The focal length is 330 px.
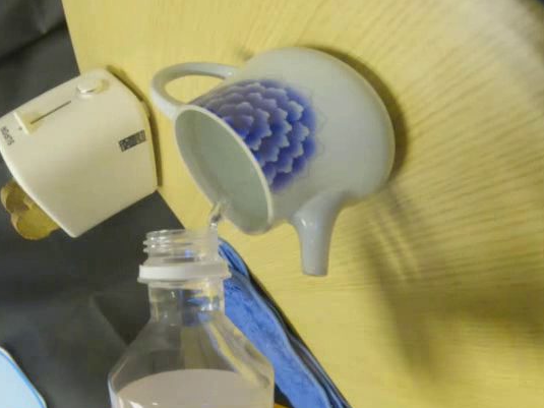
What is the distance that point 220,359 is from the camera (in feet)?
0.30

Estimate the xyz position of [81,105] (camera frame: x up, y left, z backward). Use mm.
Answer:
(119, 170, -263)

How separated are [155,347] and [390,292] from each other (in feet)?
0.50

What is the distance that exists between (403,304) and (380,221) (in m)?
0.06

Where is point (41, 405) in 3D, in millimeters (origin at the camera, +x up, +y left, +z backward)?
(-320, 319, -289)

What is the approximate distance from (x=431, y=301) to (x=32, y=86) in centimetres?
67.9

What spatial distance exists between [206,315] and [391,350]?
0.581 feet

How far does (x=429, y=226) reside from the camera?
0.14m

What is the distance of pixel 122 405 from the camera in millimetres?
76

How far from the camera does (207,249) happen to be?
10.8cm

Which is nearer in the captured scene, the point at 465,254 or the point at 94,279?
the point at 465,254

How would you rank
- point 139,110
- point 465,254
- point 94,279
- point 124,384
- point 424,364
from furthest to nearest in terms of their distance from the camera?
point 94,279 > point 139,110 > point 424,364 > point 465,254 > point 124,384

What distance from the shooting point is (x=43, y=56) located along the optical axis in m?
0.46

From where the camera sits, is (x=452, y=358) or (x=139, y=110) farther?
(x=139, y=110)

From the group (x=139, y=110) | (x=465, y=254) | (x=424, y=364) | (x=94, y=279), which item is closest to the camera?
(x=465, y=254)

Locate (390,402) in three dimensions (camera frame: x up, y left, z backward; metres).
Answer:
(-0.192, -0.125, -0.236)

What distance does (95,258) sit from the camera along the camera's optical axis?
1.352ft

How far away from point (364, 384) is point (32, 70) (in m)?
0.75

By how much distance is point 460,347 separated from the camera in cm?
15.1

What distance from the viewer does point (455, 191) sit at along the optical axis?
0.399 ft

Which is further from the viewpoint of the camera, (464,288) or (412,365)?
(412,365)

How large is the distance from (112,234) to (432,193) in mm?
433

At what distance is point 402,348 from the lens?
19.9 centimetres
